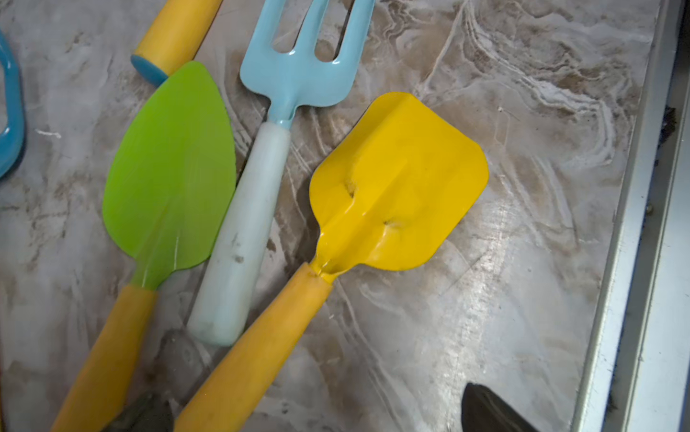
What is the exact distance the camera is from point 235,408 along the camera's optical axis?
0.423ft

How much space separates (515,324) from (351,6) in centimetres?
19.0

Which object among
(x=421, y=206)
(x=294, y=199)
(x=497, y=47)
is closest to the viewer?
(x=421, y=206)

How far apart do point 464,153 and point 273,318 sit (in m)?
0.11

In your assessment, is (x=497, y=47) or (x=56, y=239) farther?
(x=497, y=47)

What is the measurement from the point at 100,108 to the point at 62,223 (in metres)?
0.07

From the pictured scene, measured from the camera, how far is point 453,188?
15.4 centimetres

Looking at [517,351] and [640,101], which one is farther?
[640,101]

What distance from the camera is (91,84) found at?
0.598 ft

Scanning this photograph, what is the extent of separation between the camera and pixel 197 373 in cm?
15.2

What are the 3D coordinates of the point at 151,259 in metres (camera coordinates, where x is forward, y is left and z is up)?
(0.155, 0.099, -0.021)

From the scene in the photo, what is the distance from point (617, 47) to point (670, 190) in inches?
3.11

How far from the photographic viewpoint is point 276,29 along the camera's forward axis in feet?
0.62

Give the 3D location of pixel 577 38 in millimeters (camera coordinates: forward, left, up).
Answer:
(198, -130, 94)

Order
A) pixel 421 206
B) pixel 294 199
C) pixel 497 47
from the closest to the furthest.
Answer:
pixel 421 206 < pixel 294 199 < pixel 497 47

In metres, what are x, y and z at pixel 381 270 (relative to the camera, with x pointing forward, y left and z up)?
(0.166, -0.018, -0.026)

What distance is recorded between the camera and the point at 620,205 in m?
0.18

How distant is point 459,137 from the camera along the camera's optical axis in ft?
0.53

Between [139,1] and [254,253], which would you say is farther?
[139,1]

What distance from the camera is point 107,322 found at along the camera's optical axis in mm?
138

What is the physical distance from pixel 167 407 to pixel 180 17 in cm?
17.8

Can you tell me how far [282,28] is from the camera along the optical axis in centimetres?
19.6

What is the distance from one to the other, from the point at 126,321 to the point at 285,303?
0.248 feet
